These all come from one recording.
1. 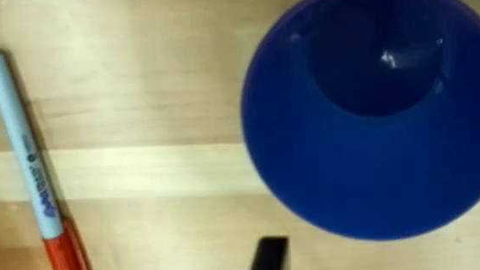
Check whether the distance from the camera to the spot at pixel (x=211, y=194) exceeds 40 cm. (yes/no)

no

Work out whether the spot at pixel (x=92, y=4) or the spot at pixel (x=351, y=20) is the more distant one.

spot at pixel (x=92, y=4)

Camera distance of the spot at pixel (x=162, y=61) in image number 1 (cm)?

29.0

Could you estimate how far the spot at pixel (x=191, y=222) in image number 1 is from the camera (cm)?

31.7

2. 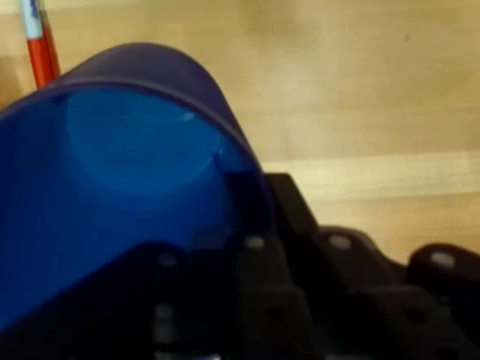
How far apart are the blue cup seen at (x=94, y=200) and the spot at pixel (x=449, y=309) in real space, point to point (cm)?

13.5

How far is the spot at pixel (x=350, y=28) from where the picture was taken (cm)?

36.6

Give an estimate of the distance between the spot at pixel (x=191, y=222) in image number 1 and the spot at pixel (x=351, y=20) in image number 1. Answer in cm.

13.1

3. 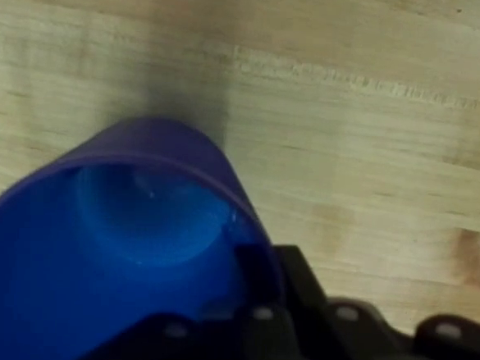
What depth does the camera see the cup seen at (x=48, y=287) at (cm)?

17.9

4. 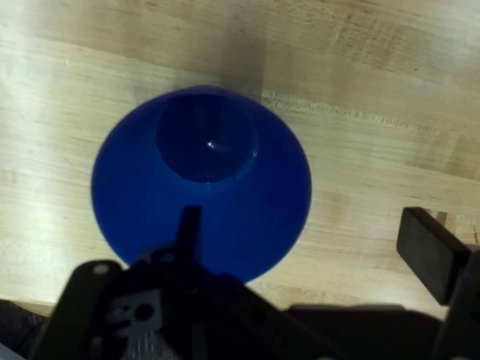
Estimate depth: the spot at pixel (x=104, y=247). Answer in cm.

25.7

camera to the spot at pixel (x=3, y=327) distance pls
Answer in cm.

134.7

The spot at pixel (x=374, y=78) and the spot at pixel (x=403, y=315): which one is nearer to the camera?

spot at pixel (x=403, y=315)

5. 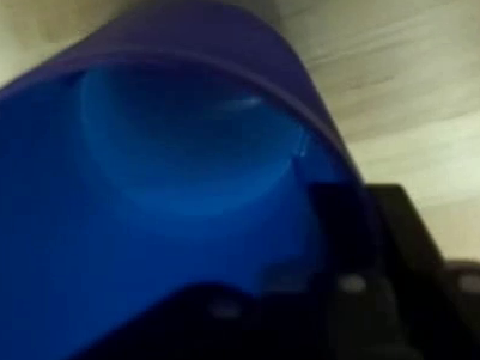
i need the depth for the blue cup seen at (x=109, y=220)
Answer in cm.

21.9

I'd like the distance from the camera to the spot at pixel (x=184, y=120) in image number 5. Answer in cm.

24.0

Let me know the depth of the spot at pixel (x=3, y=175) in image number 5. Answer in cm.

18.5

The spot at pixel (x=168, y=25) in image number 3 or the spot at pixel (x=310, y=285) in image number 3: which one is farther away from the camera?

spot at pixel (x=168, y=25) in image number 3

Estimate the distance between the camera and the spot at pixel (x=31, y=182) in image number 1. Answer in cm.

31.5

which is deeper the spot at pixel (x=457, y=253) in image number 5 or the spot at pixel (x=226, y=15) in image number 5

spot at pixel (x=457, y=253) in image number 5

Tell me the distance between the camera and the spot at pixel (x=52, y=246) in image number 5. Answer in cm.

19.6

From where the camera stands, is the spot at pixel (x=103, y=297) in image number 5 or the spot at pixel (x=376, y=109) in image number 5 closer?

spot at pixel (x=103, y=297) in image number 5

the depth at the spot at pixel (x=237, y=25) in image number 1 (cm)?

27.8

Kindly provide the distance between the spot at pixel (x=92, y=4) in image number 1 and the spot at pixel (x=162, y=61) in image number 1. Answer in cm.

3.6

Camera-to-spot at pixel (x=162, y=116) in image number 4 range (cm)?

22.1

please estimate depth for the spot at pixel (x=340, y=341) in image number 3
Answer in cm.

11.9

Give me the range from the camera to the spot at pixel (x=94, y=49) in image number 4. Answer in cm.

20.8

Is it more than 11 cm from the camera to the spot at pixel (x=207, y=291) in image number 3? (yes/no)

yes

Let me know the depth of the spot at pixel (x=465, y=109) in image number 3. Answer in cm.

26.6

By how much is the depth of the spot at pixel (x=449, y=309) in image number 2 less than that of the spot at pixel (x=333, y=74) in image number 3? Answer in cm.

13.1

